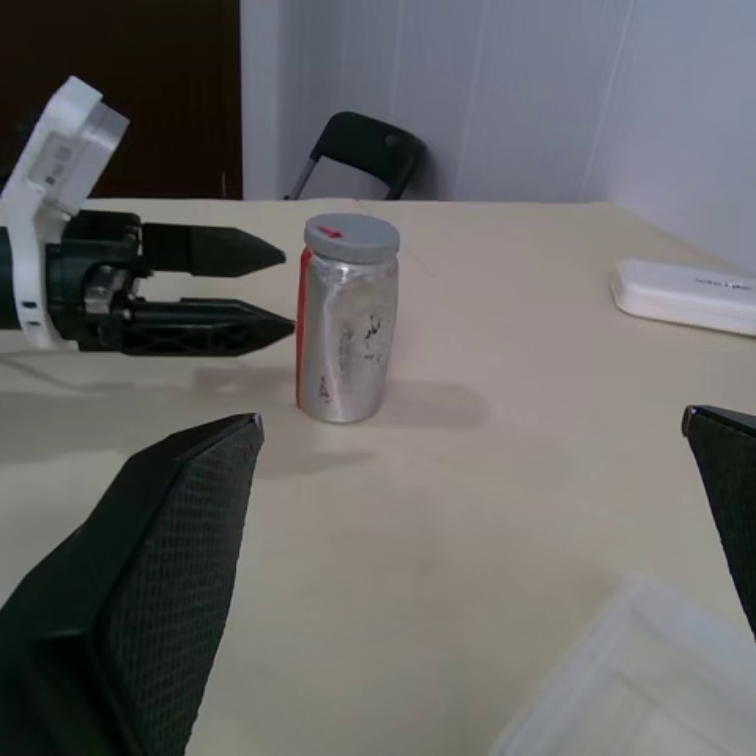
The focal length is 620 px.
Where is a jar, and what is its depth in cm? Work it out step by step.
Pixel: (347, 333)
Endpoints: (341, 423), (352, 214)
Size in the image = sqrt((352 - 341)^2 + (423 - 214)^2) = 209 px
Actual size ≈ 11.2 cm
Depth = focal length * actual size / size in the image = 620 * 11.2 / 209 = 33.2 cm
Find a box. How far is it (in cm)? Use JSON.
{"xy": [643, 676], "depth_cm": 23.3}
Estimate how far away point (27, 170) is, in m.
0.23
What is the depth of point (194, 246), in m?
0.33
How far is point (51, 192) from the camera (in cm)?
24.2
